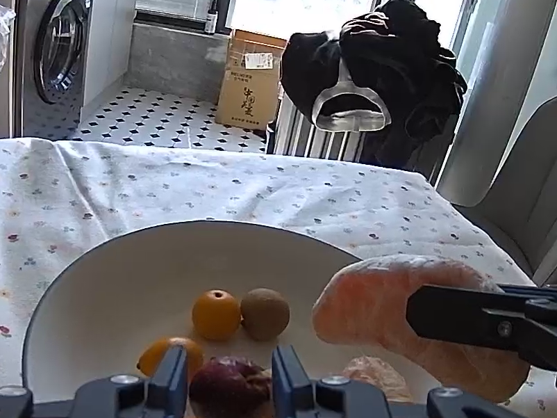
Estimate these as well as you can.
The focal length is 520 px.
Is the brown kiwi too wide for a 40 millimetres grip?
(1) Yes (2) No

2

Getting the round white ceramic plate seen at x=101, y=279 to the brown kiwi means moving it which way on screen, right or left?
(1) right (2) left

1

Which way must the pale pink peeled pomelo segment move to reach the brown kiwi, left or right?
(1) right (2) left

2

Toward the small orange citrus: must the pale pink peeled pomelo segment shift left or right in the frame?
(1) left (2) right

1

Taking the dark purple wrinkled round fruit seen at x=230, y=391 as the fixed target, in which direction, right or left, must the round white ceramic plate seen at x=101, y=279 travel within the frame?
(1) left (2) right

2

Given a 40 millimetres finger opening, is the small orange citrus narrow enough?
(1) No (2) Yes

2

